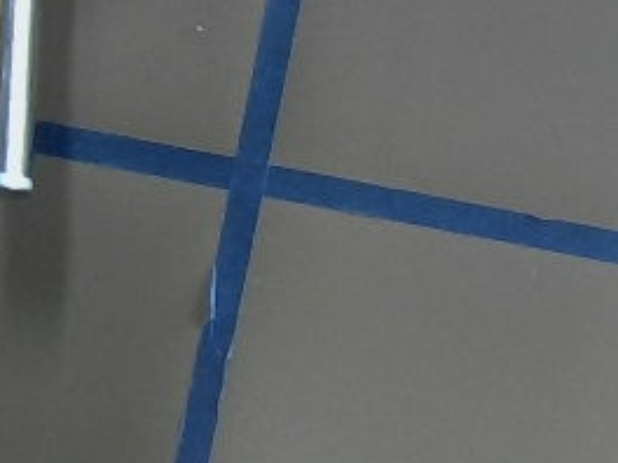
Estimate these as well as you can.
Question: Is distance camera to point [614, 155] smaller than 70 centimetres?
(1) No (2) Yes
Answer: (2)

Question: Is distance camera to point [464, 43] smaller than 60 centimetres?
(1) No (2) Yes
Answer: (2)

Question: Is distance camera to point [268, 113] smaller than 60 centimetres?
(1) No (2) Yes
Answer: (2)

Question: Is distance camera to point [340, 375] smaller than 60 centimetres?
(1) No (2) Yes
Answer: (2)

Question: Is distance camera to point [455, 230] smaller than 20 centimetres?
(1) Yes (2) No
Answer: (2)

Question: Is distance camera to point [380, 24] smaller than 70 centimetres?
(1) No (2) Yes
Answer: (2)

